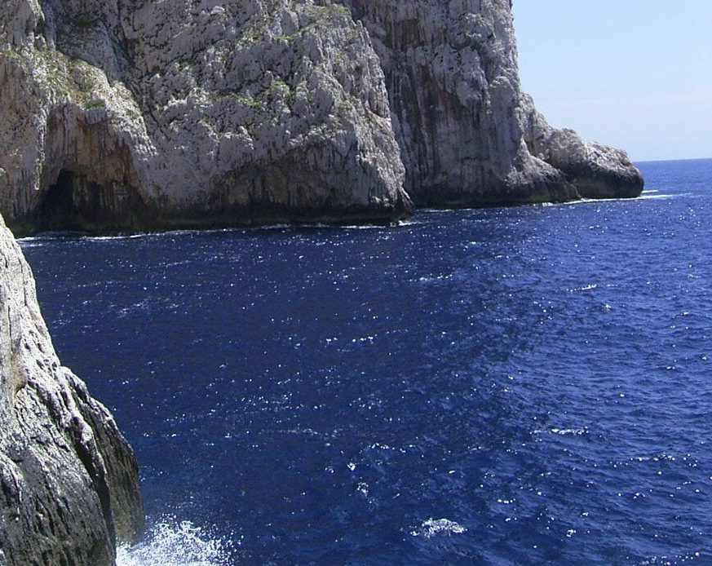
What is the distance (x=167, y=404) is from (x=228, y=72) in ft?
179

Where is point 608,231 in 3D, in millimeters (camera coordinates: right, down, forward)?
(24089, -4934, 78000)

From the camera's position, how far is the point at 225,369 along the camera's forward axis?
1395 inches

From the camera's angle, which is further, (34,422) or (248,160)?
(248,160)

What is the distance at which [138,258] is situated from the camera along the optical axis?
207ft

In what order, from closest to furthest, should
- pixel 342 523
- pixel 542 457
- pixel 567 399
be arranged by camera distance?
1. pixel 342 523
2. pixel 542 457
3. pixel 567 399

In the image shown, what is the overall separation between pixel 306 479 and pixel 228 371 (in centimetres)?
1101

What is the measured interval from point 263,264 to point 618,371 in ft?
99.8

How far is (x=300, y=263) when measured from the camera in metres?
59.5

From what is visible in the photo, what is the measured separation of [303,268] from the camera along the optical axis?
57.3 m

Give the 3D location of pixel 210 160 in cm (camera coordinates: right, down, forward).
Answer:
(-1362, -1152, 7681)

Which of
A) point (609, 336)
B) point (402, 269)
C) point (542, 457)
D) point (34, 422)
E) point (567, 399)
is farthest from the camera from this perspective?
point (402, 269)

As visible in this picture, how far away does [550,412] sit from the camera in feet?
100

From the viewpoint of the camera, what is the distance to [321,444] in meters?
27.5

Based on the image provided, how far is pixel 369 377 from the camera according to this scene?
3447 cm

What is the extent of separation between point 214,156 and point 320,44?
50.2 feet

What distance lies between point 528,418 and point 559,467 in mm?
4288

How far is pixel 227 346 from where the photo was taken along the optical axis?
1537 inches

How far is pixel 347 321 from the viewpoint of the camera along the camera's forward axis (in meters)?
43.4

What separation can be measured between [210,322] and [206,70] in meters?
43.0

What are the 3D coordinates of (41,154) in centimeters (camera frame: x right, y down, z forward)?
(-2795, -1141, 7269)

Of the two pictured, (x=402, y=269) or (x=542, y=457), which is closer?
(x=542, y=457)

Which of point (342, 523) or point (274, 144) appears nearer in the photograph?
point (342, 523)
